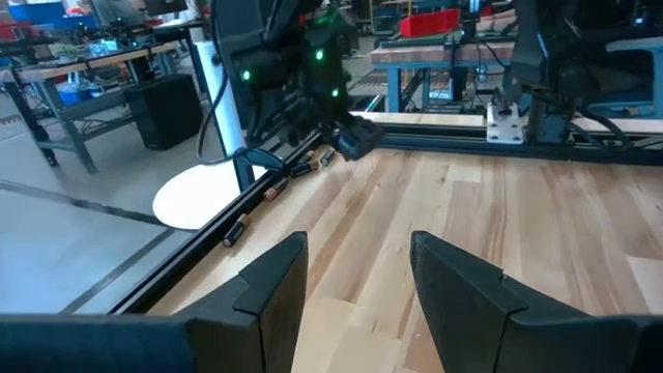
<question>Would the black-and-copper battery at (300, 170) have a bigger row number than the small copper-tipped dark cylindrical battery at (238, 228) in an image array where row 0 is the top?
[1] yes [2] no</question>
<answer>2</answer>
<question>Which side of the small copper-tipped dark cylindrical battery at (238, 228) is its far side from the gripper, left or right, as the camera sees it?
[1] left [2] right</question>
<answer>1</answer>
